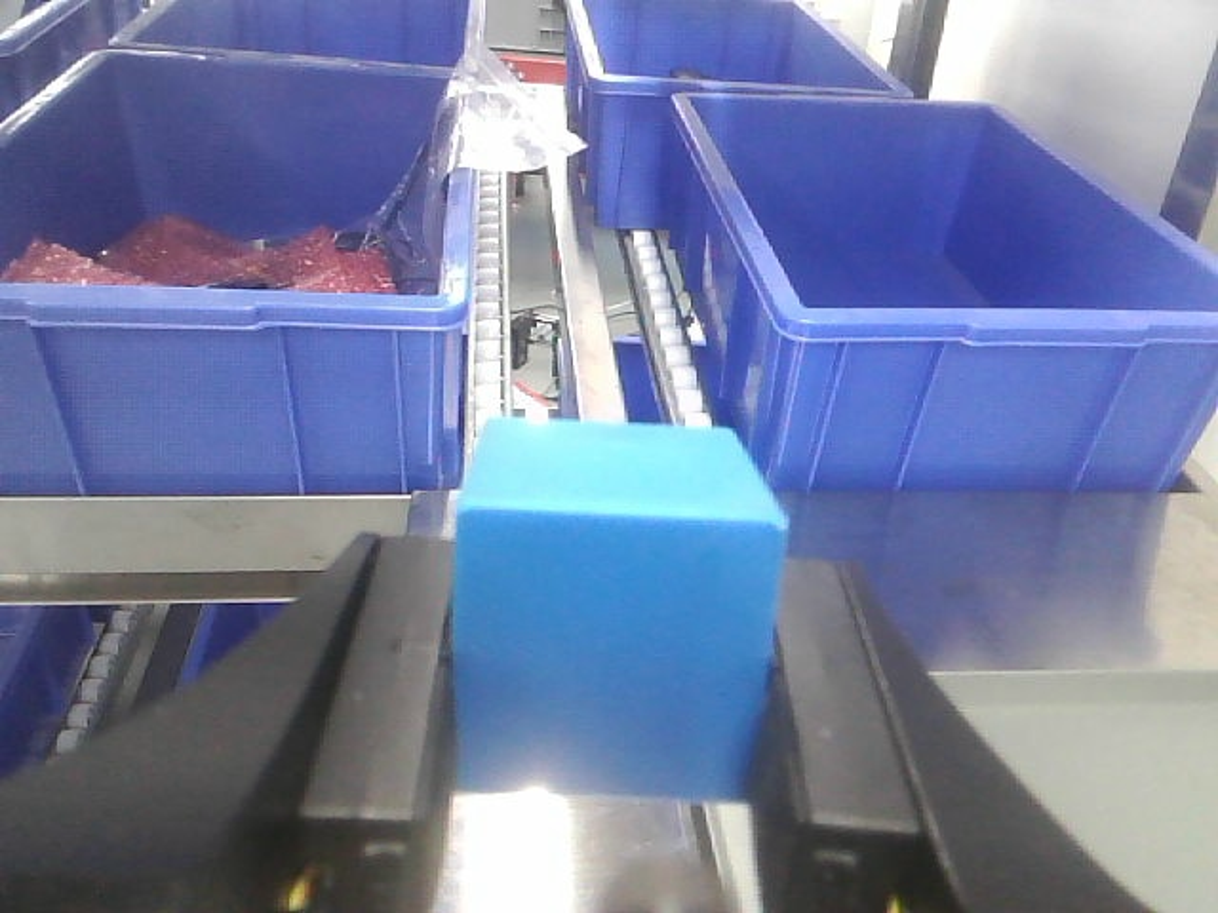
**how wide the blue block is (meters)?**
around 0.033 m

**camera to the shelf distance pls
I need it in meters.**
around 0.627 m

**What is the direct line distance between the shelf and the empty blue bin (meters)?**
around 0.763 m

